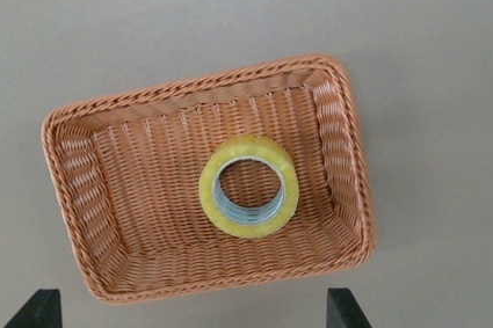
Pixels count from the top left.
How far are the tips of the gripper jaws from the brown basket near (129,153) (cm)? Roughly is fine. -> approximately 41 centimetres
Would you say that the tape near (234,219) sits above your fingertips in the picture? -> yes
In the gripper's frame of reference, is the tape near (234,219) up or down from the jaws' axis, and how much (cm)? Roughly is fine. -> down: 7 centimetres
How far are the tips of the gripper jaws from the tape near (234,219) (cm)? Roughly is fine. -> approximately 36 centimetres
